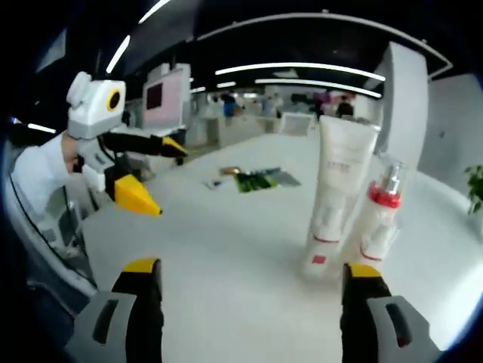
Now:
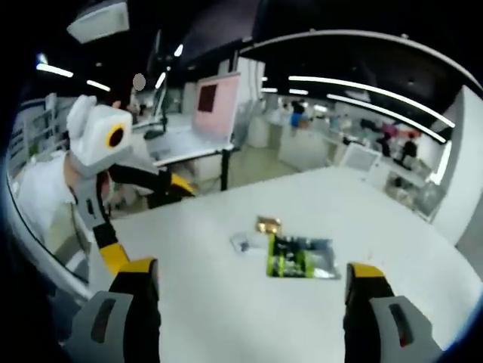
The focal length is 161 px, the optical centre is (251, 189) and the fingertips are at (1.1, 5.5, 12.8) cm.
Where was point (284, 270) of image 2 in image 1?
[252, 187]
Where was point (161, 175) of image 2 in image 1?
[153, 138]
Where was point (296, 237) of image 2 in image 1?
[254, 171]
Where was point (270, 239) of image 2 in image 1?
[234, 176]
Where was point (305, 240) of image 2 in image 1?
[261, 171]
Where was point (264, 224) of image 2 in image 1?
[226, 169]
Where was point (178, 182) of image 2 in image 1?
[169, 142]
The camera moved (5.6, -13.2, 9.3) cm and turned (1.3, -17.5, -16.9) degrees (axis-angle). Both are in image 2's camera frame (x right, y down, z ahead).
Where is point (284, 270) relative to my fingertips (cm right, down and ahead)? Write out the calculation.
Match in image 1: (252, 187)
Lens distortion: too large to triangulate
Estimated depth: about 27.7 cm
Right of the camera: about 6.3 cm
Down from the camera: about 15.6 cm
Offset = (right, down, depth) - fingertips = (6.3, 15.6, 27.7) - (1.1, 5.5, 12.8) = (5.2, 10.1, 14.9) cm
Between the fingers? no
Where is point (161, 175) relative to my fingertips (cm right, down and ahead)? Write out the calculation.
Match in image 1: (153, 138)
Lens distortion: too large to triangulate
Estimated depth: about 20.2 cm
Right of the camera: about -12.7 cm
Down from the camera: about -1.9 cm
Offset = (right, down, depth) - fingertips = (-12.7, -1.9, 20.2) - (1.1, 5.5, 12.8) = (-13.8, -7.4, 7.4) cm
Between the fingers? no
